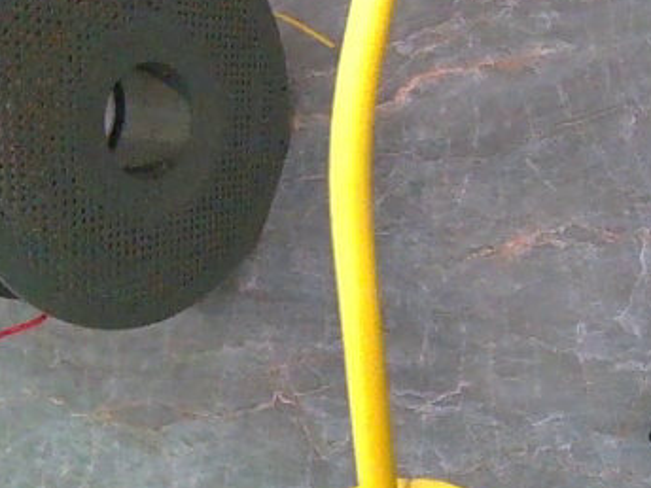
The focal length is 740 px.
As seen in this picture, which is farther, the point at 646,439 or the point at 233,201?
the point at 233,201

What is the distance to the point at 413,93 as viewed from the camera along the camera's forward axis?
0.410 meters

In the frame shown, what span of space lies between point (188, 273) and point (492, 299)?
15.3cm

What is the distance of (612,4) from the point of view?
1.187 feet

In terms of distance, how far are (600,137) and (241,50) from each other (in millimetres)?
186

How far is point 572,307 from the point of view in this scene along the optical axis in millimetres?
336

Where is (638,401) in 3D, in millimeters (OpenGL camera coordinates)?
(137, -70, -311)

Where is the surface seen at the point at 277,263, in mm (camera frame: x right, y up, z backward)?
(-26, -11, -428)

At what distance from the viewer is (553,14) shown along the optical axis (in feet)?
1.239

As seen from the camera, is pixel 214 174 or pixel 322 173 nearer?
pixel 214 174

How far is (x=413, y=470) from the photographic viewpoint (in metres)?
0.357

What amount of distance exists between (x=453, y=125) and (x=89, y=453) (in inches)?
11.46

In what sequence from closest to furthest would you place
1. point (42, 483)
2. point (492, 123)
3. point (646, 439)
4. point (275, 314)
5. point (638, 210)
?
point (646, 439) < point (638, 210) < point (492, 123) < point (275, 314) < point (42, 483)

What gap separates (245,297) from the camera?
1.421ft

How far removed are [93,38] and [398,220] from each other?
0.170m

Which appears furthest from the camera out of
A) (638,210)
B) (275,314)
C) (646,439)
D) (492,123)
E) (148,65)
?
(275,314)

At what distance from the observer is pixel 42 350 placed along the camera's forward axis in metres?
0.507

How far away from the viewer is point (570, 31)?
0.370 metres

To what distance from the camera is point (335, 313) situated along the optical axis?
1.314ft

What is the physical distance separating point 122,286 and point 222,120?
96 millimetres

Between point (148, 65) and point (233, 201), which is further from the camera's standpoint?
point (233, 201)

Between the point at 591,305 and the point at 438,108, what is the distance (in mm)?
137

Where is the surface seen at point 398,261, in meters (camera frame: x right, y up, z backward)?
(0.039, -0.009, -0.389)
